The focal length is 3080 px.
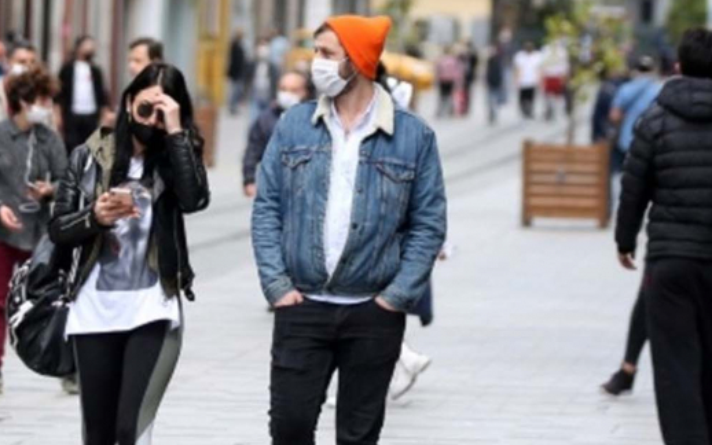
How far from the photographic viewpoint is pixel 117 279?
9.44m

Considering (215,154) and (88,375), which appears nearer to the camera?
(88,375)

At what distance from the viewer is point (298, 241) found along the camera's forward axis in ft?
30.6

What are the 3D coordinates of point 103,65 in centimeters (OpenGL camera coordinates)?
(-431, 269, -5244)

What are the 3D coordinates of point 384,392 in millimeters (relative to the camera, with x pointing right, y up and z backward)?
(85, -516, -9360)

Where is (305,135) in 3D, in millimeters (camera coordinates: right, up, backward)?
(-153, 267, -9412)

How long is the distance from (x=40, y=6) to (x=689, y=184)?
124 ft

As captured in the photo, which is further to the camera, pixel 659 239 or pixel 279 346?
pixel 659 239

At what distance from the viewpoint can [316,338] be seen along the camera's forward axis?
30.5ft

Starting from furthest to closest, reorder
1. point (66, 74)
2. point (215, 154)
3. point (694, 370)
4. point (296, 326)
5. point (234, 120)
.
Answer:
point (234, 120) > point (215, 154) > point (66, 74) > point (694, 370) > point (296, 326)

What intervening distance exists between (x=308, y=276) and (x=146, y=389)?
618 mm

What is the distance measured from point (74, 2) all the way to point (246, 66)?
29.2ft

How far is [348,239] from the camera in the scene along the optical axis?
9264 millimetres

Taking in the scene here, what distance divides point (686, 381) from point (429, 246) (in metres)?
2.72

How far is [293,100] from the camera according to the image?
1916 centimetres

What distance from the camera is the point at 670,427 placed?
11859 mm

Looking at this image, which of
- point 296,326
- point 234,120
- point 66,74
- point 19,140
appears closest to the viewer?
point 296,326

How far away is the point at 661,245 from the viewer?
11864 mm

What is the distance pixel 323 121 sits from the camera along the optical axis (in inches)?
370

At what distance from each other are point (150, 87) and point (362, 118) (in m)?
0.66

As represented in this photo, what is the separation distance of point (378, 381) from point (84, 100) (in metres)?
16.6

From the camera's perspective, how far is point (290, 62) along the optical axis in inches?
2153

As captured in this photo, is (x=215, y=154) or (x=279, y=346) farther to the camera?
(x=215, y=154)
